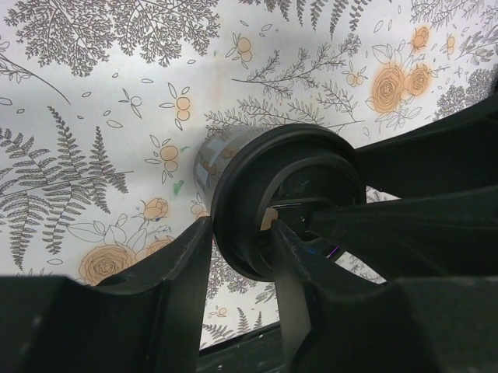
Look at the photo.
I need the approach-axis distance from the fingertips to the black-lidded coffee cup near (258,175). 1.1 cm in the pointing direction.
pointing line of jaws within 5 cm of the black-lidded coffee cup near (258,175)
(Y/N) Y
